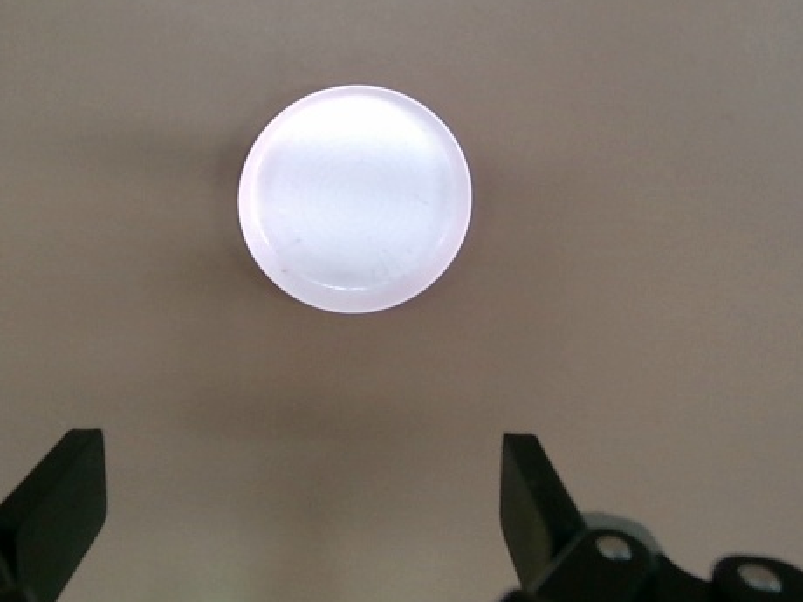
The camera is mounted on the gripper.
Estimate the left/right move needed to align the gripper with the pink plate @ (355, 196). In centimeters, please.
1.6 centimeters to the right
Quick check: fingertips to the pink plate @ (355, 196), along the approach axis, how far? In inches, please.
approx. 15.2 inches
